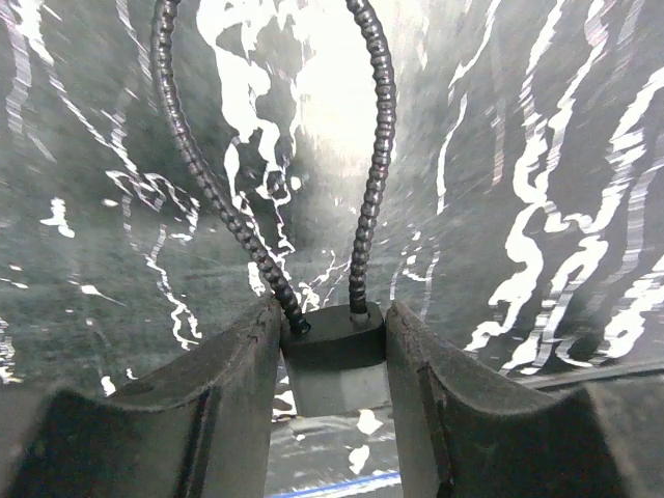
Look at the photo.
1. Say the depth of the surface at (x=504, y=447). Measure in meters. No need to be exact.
Its depth is about 0.05 m.
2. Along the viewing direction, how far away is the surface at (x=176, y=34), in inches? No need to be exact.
It's 6 in away.
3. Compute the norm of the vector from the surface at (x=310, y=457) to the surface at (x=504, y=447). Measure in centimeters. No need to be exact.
Close to 28 cm.
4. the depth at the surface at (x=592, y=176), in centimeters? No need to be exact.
The depth is 22 cm.
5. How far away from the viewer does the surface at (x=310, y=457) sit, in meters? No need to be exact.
Somewhere near 0.30 m.
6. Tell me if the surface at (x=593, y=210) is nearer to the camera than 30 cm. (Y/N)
Y
